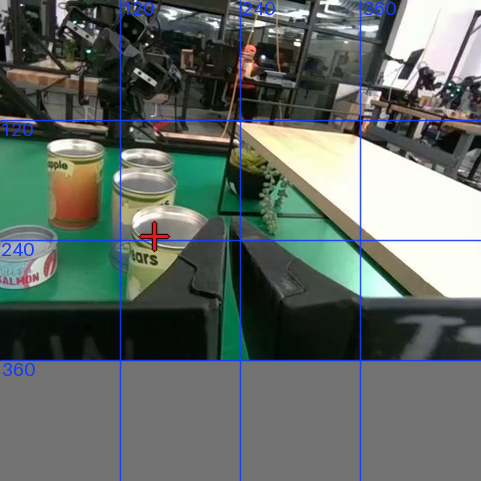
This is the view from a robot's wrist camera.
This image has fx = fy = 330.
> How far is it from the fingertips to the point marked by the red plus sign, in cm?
16.7
